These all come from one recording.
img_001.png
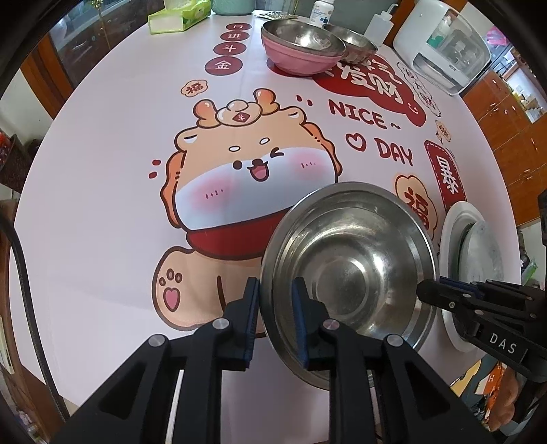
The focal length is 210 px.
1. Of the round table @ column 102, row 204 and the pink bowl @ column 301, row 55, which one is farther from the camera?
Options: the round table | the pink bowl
the pink bowl
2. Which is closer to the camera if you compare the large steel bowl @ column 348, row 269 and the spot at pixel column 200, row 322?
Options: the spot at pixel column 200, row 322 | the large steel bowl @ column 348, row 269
the spot at pixel column 200, row 322
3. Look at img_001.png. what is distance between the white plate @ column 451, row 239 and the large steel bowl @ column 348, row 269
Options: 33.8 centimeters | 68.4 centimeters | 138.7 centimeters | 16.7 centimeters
16.7 centimeters
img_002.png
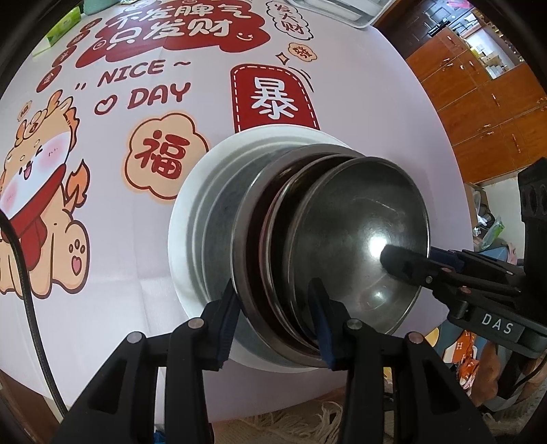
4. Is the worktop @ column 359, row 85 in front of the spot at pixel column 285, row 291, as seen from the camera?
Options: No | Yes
No
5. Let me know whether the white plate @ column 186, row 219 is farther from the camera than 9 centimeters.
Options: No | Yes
Yes
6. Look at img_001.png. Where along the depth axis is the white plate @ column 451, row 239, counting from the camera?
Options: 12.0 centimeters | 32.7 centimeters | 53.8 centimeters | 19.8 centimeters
19.8 centimeters
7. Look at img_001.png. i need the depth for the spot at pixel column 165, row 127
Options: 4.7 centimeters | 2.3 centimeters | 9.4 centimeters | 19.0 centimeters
19.0 centimeters
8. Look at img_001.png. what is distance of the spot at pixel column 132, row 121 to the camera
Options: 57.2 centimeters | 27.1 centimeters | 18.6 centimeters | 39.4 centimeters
18.6 centimeters
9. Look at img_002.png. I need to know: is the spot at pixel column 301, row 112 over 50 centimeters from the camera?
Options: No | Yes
No
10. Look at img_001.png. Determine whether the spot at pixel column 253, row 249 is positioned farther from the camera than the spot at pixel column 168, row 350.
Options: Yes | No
Yes
